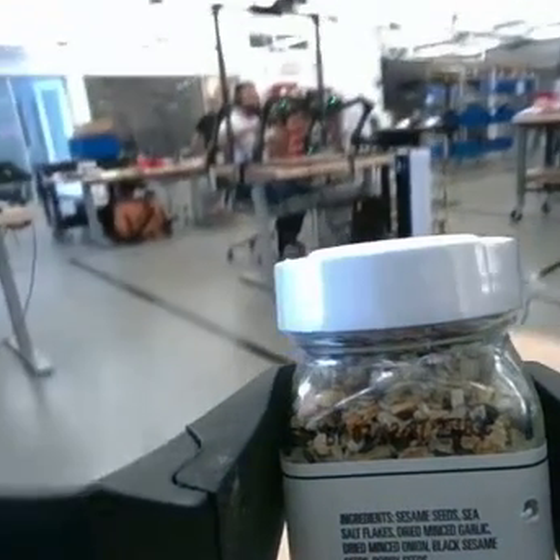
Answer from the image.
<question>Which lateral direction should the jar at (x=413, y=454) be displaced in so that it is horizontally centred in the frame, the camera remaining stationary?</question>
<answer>Left</answer>
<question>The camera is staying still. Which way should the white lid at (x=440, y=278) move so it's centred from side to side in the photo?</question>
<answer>Left</answer>
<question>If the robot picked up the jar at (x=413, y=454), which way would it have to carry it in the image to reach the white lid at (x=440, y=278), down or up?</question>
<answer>Up</answer>
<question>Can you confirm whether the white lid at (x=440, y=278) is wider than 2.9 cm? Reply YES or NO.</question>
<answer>NO</answer>
